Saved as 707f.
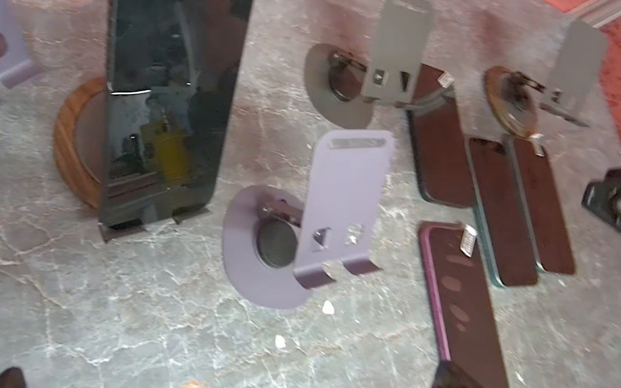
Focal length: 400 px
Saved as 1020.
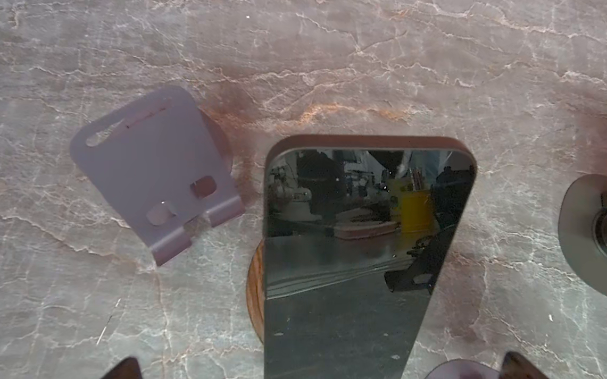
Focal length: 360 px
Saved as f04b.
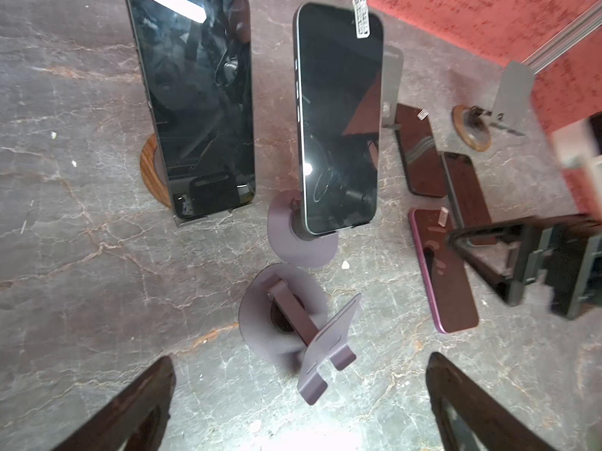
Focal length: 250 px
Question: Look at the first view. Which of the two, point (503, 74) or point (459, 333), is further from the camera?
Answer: Point (503, 74).

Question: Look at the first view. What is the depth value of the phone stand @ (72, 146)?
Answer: ~22 centimeters.

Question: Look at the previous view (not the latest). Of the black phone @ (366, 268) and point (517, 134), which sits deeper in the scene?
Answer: Point (517, 134).

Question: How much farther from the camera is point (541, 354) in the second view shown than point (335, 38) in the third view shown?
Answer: 6 centimeters.

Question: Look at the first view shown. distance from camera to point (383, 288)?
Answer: ~36 centimeters.

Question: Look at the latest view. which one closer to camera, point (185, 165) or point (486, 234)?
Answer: Point (185, 165).

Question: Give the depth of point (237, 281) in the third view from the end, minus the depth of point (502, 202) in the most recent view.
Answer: -17 centimeters.

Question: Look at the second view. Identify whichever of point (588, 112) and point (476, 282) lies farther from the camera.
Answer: Point (588, 112).

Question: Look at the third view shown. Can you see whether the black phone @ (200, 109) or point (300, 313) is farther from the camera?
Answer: Point (300, 313).

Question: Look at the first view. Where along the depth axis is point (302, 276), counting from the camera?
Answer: ~24 centimeters.

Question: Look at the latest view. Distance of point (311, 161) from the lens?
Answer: ~19 centimeters.

